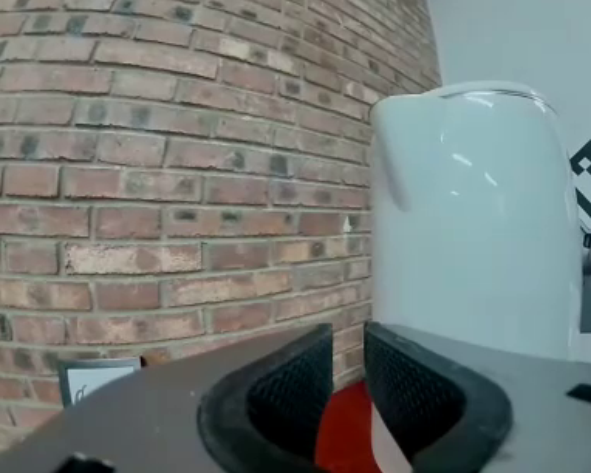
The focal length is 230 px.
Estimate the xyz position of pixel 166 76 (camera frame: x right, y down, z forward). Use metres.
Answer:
(-0.244, -0.275, 0.354)

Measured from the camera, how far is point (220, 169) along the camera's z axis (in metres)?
0.41

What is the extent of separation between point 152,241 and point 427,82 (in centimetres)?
98.7

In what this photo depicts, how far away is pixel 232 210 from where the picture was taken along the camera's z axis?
429 millimetres

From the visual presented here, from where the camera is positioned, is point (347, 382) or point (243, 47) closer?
point (243, 47)

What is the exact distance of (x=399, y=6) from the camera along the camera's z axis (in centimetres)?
61.1

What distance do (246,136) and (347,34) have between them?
0.45m

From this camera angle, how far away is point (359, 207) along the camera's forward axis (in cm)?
55.6

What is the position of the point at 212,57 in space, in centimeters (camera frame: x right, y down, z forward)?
(-17.6, -33.8, 38.3)

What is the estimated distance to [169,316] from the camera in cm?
39.0

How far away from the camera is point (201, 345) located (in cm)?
41.5

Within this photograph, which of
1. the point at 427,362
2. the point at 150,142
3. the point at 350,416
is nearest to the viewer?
the point at 427,362

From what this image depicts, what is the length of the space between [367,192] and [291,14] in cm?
49.5

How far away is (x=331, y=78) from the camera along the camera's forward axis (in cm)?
50.1

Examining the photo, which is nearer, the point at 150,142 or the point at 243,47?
the point at 150,142

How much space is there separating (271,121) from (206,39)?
0.22 meters

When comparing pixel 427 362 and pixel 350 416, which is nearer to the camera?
pixel 427 362

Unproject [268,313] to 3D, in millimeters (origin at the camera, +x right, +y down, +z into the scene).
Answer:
(-56, 152, 468)

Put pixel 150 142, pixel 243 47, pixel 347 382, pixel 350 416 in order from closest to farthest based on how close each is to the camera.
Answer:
pixel 150 142
pixel 243 47
pixel 350 416
pixel 347 382

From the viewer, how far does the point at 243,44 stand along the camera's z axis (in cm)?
40.4

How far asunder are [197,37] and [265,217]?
38.3cm

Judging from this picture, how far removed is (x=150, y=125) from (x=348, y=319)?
576 millimetres

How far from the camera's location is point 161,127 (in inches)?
14.33
